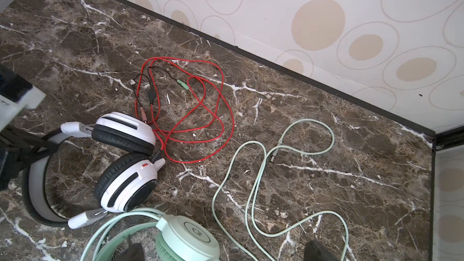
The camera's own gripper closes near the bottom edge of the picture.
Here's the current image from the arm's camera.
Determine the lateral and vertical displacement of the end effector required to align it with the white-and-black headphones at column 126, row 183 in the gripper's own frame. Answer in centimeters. left: 14.3 cm, down: 7.1 cm
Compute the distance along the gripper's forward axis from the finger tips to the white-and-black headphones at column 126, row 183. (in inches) 6.0 in
